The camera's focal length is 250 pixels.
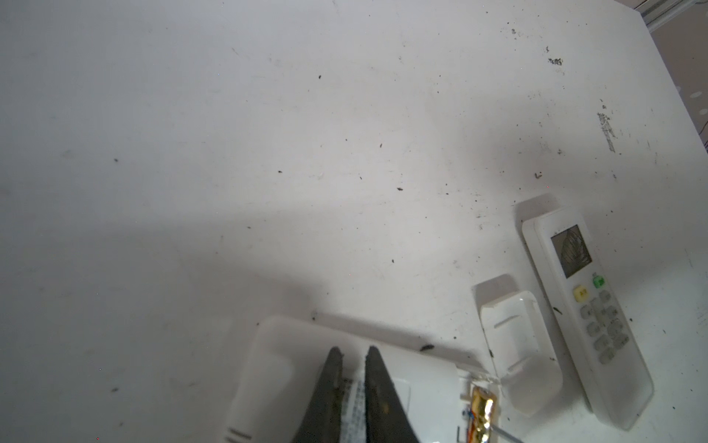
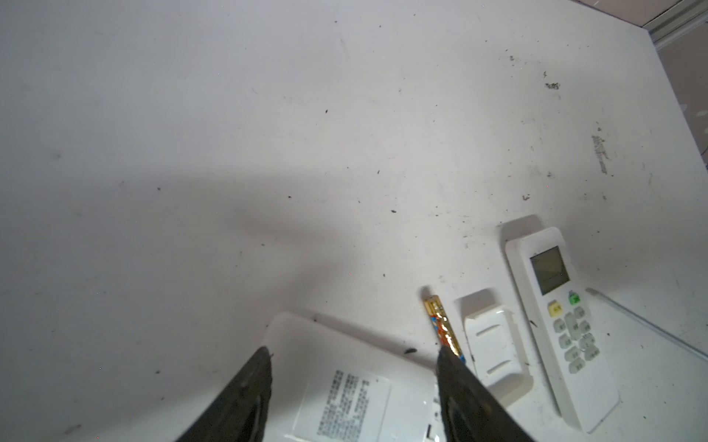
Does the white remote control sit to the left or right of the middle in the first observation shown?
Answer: Right
